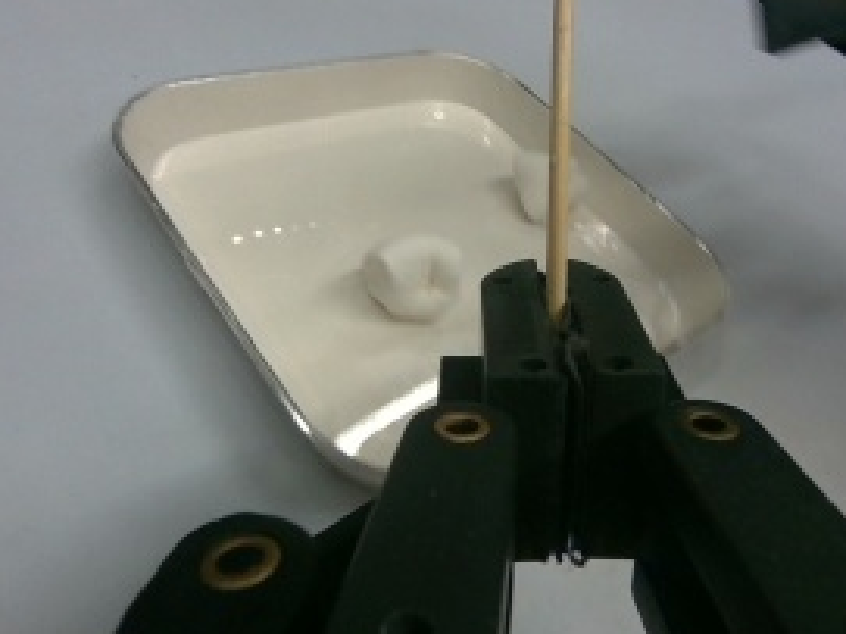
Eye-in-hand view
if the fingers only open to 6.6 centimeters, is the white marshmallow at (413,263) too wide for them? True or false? False
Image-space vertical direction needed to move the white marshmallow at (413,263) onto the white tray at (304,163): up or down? up
